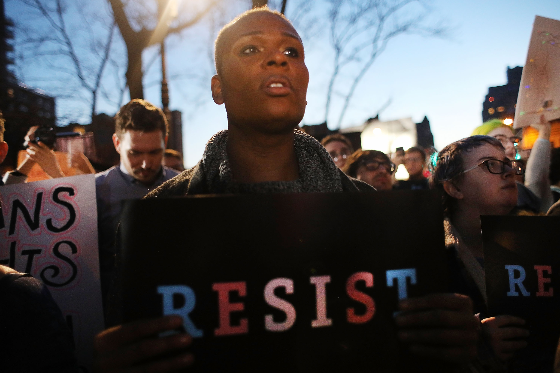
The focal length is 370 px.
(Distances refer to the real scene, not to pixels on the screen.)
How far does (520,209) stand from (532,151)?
1.05m

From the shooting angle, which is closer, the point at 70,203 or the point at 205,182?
the point at 205,182

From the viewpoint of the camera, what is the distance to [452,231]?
182 centimetres

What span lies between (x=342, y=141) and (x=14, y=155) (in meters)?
10.2

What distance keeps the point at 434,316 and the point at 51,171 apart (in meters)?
3.12

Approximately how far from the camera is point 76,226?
90.0 inches

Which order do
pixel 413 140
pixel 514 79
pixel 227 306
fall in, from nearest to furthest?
pixel 227 306, pixel 514 79, pixel 413 140

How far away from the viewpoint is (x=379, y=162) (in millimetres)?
3496

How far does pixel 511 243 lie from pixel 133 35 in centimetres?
855

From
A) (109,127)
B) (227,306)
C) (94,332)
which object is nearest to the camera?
(227,306)

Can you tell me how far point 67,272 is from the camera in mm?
2232

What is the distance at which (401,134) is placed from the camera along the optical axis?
10.6 m

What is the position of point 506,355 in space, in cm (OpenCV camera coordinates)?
(77, 58, 128)

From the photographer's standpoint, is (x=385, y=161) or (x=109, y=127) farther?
(x=109, y=127)

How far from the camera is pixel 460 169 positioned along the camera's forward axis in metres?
1.93

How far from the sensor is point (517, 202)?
284cm

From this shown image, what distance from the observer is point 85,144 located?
39.5ft

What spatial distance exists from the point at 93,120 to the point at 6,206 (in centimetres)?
1186

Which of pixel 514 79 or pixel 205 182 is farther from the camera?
pixel 514 79

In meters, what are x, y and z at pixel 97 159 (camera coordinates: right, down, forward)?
(-6.15, -0.90, 12.54)

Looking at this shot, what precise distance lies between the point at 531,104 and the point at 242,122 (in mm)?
2499

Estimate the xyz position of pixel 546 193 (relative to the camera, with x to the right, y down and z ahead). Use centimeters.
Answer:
(223, 6, 312)

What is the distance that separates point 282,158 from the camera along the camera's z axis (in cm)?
131
